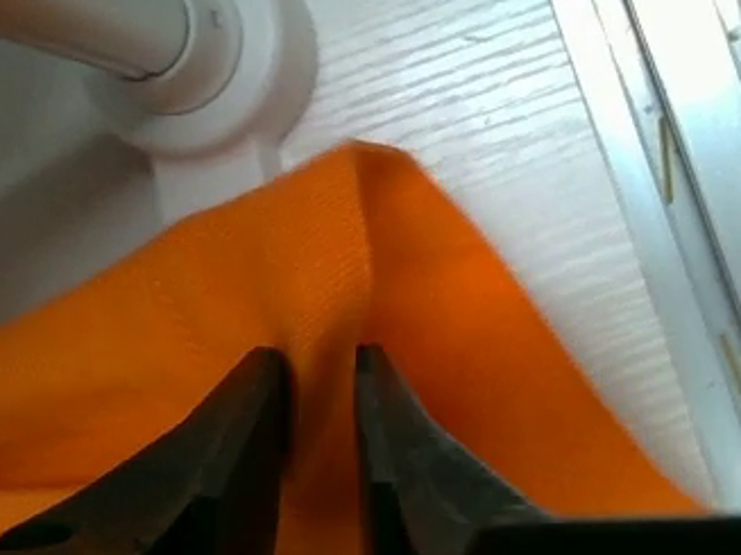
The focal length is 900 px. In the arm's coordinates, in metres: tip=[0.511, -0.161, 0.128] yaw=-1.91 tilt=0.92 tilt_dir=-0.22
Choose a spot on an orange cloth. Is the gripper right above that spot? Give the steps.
Orange cloth: pixel (343, 254)
Spot straight below the gripper: (332, 358)
Offset right in the image ≈ 0.001 m
Offset up in the image ≈ 0.018 m
Image right, in the arm's axes = (cos(yaw), sin(yaw)) = (cos(-1.91), sin(-1.91)) = (-0.333, -0.943)
Image up, in the arm's axes = (-sin(yaw), cos(yaw)) = (0.943, -0.333)
Move = offset right × image right + offset up × image up = 0.001 × (-0.333, -0.943) + 0.018 × (0.943, -0.333) = (0.017, -0.007) m
New position = tip + move = (0.511, -0.161) + (0.017, -0.007) = (0.528, -0.168) m
Length of the move = √(0.017² + (-0.007)²) = 0.018 m
Lined up (within 0.02 m)? 0.018 < 0.02, so yes
